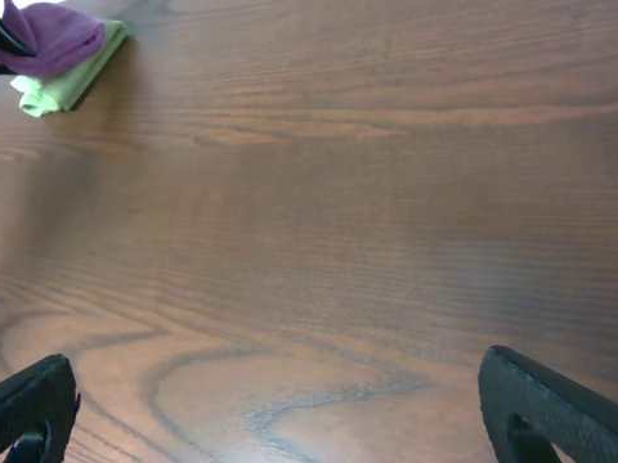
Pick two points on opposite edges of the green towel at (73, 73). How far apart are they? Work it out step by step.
True span: about 16.0 cm
Endpoints: (21, 107), (120, 43)
Span in the image = sqrt((120 - 21)^2 + (107 - 43)^2) = 118 px
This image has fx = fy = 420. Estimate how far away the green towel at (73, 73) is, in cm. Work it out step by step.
Depth = focal length * true span / span in the image = 420 * 16.0 / 118 = 56.9 cm
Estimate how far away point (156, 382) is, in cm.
31.3
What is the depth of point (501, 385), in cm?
8.2
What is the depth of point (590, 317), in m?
0.220
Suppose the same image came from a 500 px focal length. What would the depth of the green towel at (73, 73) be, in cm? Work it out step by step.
Depth = focal length * true span / span in the image = 500 * 16.0 / 118 = 67.8 cm
